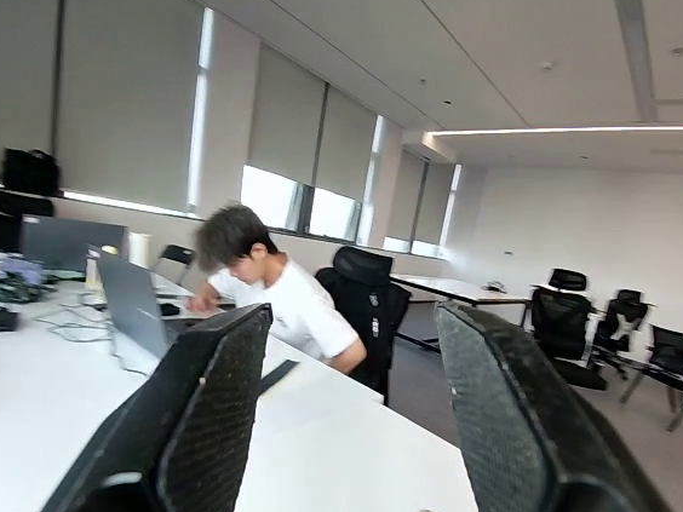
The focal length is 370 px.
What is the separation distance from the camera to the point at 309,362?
1.00 metres

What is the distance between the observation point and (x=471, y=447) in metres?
0.07

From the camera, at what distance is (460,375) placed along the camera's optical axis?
81 millimetres

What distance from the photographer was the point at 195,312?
119.6 centimetres

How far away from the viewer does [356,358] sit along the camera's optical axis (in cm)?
109.5

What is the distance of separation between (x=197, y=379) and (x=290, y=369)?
91.4 cm

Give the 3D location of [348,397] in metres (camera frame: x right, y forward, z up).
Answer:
(0.016, 0.833, -0.332)

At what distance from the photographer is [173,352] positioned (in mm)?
69

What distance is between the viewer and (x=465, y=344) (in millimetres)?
79

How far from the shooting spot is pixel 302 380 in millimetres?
880

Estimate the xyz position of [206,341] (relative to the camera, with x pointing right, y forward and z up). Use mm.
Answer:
(-26, 70, -17)

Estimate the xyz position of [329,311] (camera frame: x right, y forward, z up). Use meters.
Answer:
(-0.035, 1.127, -0.174)

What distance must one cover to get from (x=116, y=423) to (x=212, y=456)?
0.057 ft

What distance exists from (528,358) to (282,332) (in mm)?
1109

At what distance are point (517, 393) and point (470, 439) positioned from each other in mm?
23

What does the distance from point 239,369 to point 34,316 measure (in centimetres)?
122.1

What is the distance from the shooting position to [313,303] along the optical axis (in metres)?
1.12

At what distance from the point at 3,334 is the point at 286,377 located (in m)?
0.66
